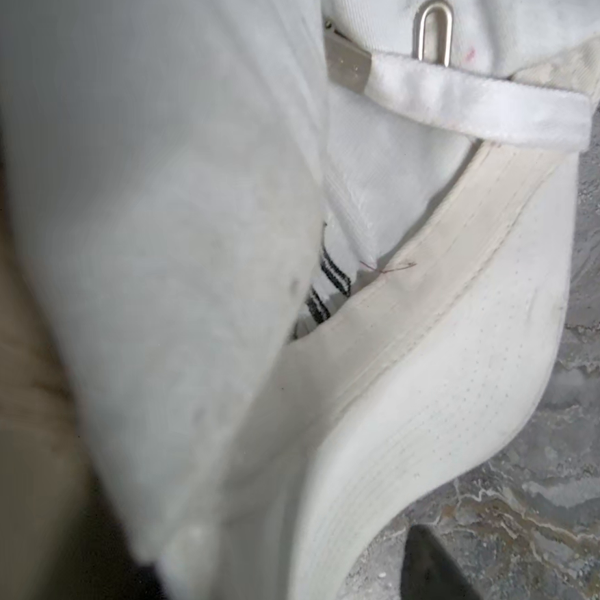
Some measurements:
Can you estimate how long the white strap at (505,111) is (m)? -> 0.076 m
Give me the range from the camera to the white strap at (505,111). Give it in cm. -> 14.5 cm
